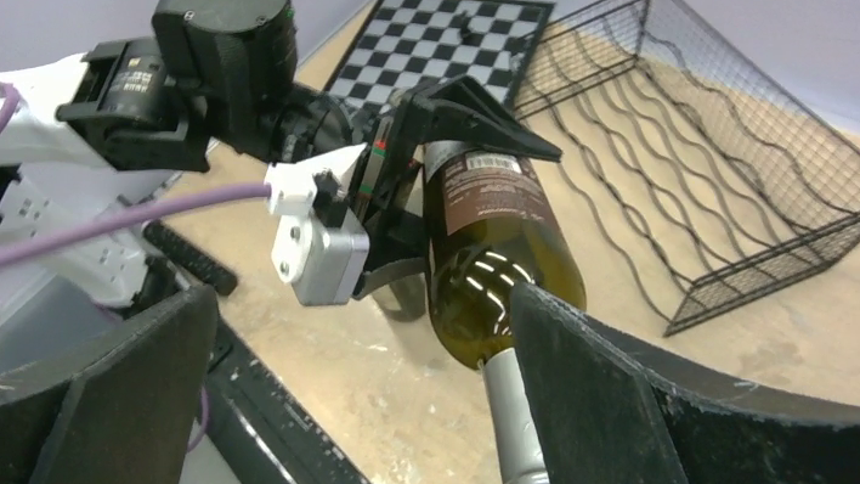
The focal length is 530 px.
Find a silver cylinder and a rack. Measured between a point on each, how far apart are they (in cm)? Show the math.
Silver cylinder: at (520, 459), depth: about 17.4 cm
Rack: at (731, 176), depth: about 65.3 cm
Offset across the image: about 43.1 cm
Depth offset = 65.3 - 17.4 = 47.9 cm
Total distance = sqrt(offset across the image^2 + depth offset^2) = sqrt(43.1^2 + 47.9^2) = 64.4 cm
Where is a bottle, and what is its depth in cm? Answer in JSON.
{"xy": [499, 247], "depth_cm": 23.8}
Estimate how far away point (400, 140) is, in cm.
27.1
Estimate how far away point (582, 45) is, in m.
0.820
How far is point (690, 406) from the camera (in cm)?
6.8
